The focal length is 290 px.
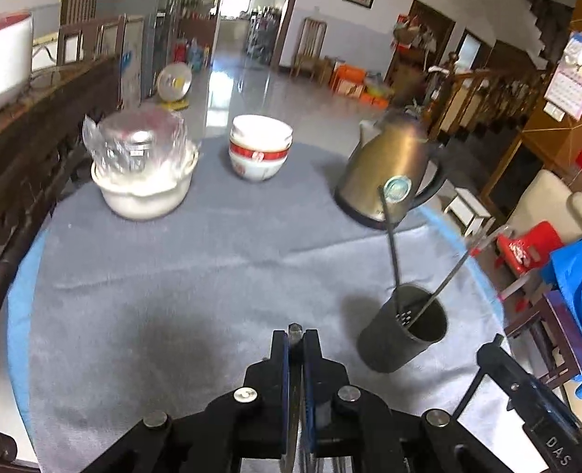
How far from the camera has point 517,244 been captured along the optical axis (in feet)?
4.490

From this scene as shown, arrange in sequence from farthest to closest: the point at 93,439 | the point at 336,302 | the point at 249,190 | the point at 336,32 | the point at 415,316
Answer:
the point at 336,32
the point at 249,190
the point at 336,302
the point at 415,316
the point at 93,439

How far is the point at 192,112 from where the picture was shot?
90.18 inches

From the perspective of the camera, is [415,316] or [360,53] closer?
[415,316]

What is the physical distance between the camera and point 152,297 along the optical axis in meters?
0.340

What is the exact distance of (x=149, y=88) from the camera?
229.7 centimetres

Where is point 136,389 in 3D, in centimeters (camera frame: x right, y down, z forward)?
(-17.2, 16.4, 25.0)

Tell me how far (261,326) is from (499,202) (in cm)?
239.5

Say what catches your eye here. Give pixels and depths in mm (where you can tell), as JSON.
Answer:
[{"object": "dark metal utensil cup", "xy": [404, 329], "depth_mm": 274}, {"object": "thin metal utensil", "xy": [295, 329]}, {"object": "brass kettle", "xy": [389, 173], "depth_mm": 479}, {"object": "plastic-covered white bowl", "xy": [140, 173], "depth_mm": 361}]

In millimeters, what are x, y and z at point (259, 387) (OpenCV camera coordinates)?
(-10, 49, 84)

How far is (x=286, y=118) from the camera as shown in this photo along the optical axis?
8.465 feet

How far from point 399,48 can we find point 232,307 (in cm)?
517.4

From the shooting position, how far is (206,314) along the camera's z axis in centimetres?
34.3

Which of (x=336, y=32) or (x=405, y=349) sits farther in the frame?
(x=336, y=32)

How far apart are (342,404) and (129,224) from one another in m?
0.451

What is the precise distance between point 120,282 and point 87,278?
0.183ft

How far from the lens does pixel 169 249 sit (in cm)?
40.2

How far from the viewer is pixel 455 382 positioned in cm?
33.4
